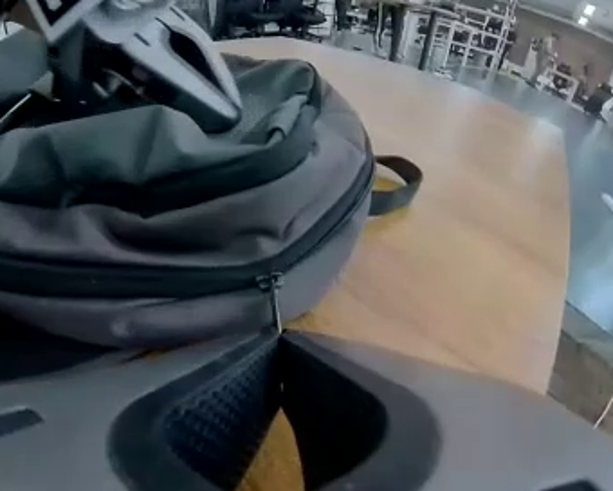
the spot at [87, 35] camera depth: 4in
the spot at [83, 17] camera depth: 4in
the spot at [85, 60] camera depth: 4in
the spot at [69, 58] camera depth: 4in
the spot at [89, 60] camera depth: 5in
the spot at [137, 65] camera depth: 5in
